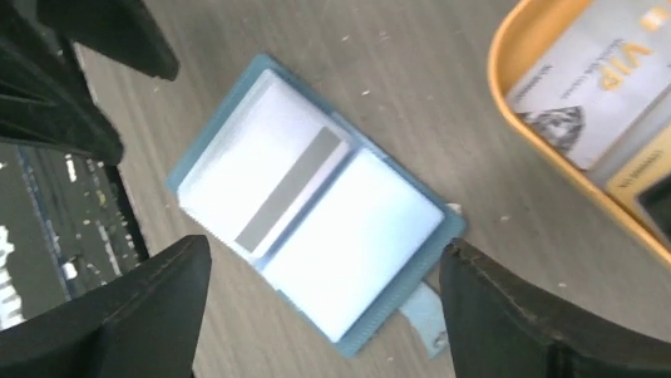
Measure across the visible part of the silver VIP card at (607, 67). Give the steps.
Physical span ≈ 5.4 cm
Endpoints: (567, 30), (648, 106)
Apparent span = √((648 − 567)² + (106 − 30)²) = 111 px
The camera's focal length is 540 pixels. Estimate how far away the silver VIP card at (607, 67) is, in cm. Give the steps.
Distance from the camera = focal length × physical span ÷ apparent span = 540 × 5.4 ÷ 111 = 26.3 cm
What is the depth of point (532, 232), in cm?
28.6
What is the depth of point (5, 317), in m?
0.386
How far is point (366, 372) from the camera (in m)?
0.312
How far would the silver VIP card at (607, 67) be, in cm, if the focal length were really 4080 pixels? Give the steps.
Distance from the camera = focal length × physical span ÷ apparent span = 4080 × 5.4 ÷ 111 = 198.5 cm
